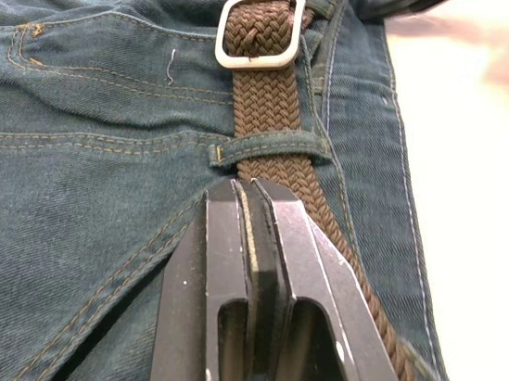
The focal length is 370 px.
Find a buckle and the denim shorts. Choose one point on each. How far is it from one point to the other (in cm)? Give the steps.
Buckle: at (272, 61), depth: about 13.5 cm
Denim shorts: at (78, 112), depth: about 15.1 cm
Gap across the image: about 7.9 cm
Depth gap = 15.1 - 13.5 = 1.6 cm
Distance = sqrt(gap across the image^2 + depth gap^2) = sqrt(7.9^2 + 1.6^2) = 8.1 cm
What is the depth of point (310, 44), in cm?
16.9
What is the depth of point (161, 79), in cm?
16.0
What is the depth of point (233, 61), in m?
0.138
